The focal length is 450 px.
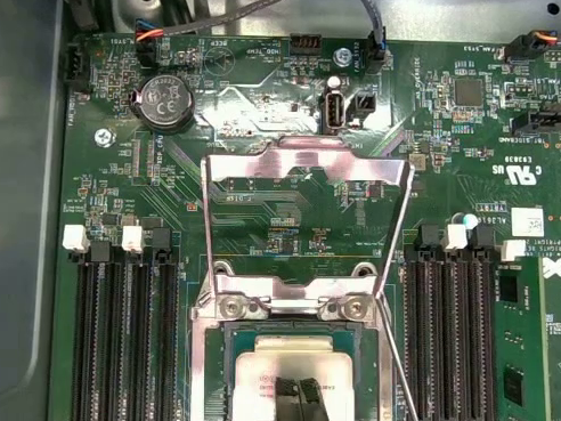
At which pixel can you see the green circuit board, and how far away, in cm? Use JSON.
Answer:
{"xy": [250, 102], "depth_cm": 18.1}

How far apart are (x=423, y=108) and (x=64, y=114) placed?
0.475ft

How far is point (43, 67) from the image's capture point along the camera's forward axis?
0.16m

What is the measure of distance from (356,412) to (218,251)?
7.9 cm

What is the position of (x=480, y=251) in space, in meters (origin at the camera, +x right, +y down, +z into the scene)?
(0.073, 0.015, 0.165)

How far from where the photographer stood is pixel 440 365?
17.0cm

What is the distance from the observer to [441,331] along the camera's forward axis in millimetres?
172

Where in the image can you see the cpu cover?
(308,167)

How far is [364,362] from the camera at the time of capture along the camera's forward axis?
0.554 ft

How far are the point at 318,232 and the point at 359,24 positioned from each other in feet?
0.32

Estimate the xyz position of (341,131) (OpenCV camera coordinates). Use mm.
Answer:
(24, -32, 181)

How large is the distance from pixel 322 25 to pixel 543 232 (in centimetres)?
12.7

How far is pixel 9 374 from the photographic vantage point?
0.14 m

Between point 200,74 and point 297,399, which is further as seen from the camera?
point 200,74

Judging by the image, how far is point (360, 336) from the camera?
0.552ft

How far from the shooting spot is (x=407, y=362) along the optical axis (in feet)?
0.56

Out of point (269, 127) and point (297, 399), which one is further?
point (269, 127)

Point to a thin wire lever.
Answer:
[395,349]

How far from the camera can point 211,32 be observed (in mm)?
183
